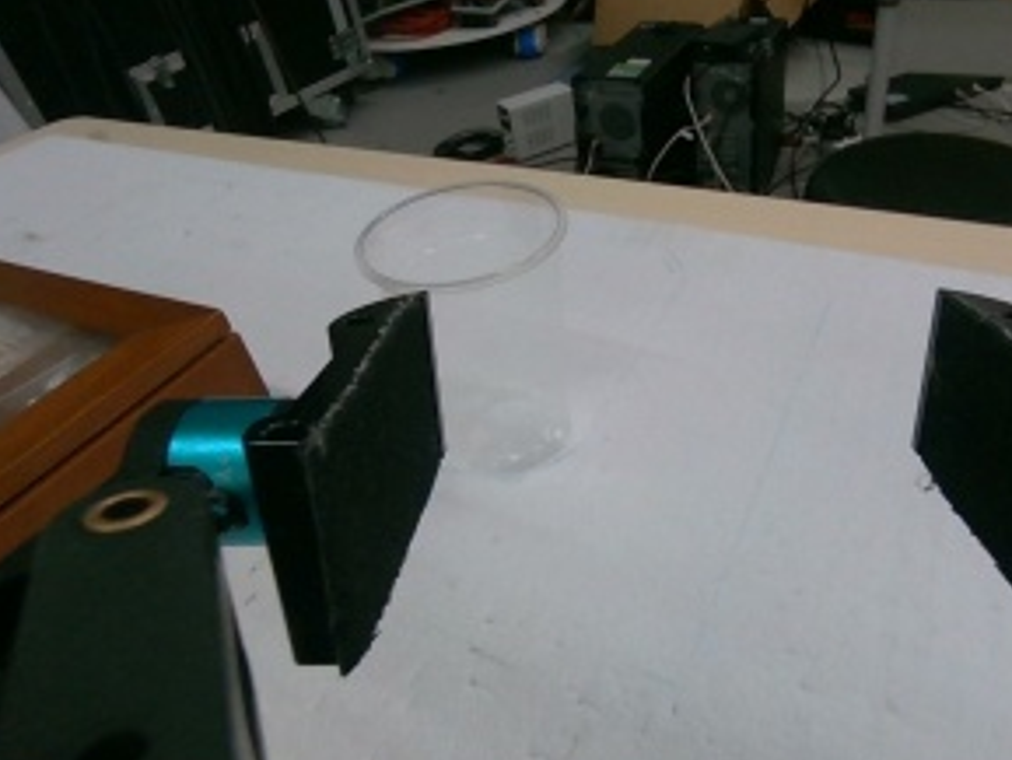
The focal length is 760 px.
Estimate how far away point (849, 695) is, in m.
0.22
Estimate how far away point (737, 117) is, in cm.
170.2
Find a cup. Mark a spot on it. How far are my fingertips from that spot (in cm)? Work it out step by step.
Where the fingertips would meet: pixel (679, 428), depth ≈ 11.2 cm
Cup: pixel (463, 243), depth ≈ 28.0 cm
Ahead = object depth − fingertip depth = 28.0 − 11.2 = 16.8 cm
Right of the fingertips ≈ -6.6 cm
Down from the fingertips ≈ -5.8 cm
Distance = √(ahead² + right² + down²) = √(16.8² + (-6.6)² + (-5.8)²) = 19.0 cm
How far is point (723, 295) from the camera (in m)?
0.37
